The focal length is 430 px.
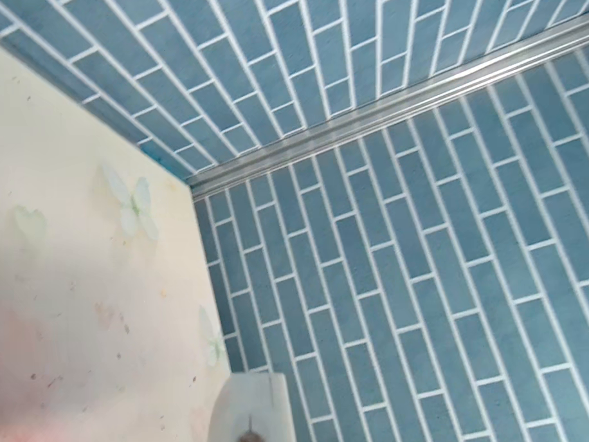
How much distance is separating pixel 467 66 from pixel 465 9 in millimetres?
142

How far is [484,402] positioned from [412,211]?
0.908 feet

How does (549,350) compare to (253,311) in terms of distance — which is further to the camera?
(253,311)

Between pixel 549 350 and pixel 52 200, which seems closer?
pixel 52 200

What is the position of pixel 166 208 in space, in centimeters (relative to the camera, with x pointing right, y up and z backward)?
(-18.4, 1.4, -59.1)

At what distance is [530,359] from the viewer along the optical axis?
64.6cm

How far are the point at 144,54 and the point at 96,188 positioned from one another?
0.482 ft

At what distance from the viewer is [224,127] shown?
2.154 feet

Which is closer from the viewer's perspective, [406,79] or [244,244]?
[406,79]

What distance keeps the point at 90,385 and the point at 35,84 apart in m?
0.26

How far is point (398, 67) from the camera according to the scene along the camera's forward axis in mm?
667

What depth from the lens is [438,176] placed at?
721 mm

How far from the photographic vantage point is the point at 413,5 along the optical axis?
1.784 feet

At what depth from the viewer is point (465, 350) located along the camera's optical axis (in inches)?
26.11

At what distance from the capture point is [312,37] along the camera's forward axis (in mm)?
535

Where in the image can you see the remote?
[251, 429]

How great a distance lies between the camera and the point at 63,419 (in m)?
0.29

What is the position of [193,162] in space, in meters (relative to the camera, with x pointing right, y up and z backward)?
(-0.179, 0.090, -0.731)
